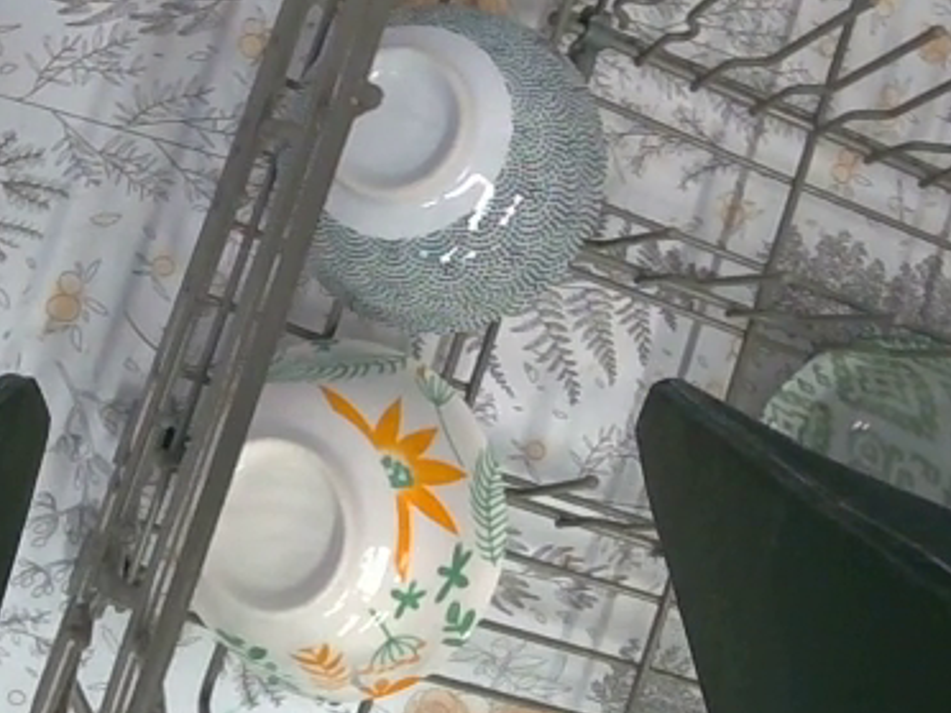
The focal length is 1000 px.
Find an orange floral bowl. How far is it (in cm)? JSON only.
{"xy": [354, 555], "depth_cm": 28.8}
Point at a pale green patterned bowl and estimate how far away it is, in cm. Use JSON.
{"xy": [916, 420], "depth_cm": 37.6}
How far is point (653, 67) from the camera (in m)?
0.44
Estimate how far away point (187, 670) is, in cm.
40.3
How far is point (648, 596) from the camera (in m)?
0.44
